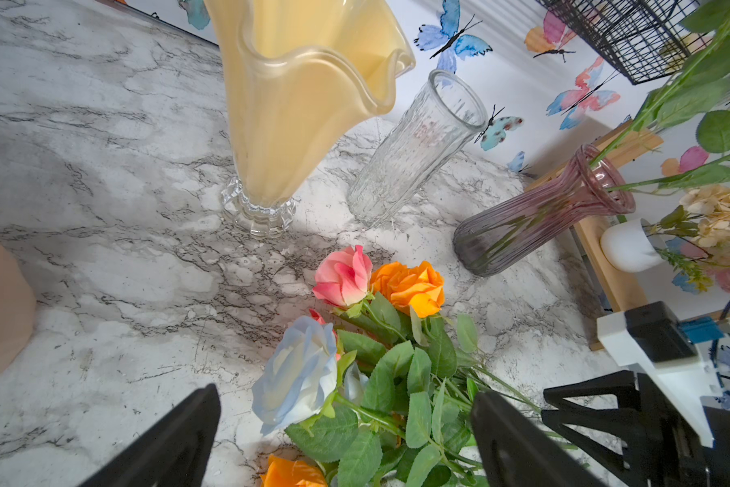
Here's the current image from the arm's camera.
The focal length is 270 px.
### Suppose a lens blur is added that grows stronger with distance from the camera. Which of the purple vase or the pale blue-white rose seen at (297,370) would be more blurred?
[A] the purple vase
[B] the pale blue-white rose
[A]

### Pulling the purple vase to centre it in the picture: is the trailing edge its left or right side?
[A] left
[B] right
[B]

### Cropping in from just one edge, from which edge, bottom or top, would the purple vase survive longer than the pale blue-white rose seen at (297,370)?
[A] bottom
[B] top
[A]

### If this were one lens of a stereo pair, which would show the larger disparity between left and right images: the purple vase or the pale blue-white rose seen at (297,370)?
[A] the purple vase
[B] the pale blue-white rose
[B]

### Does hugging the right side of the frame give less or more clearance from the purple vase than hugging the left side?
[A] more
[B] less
[B]

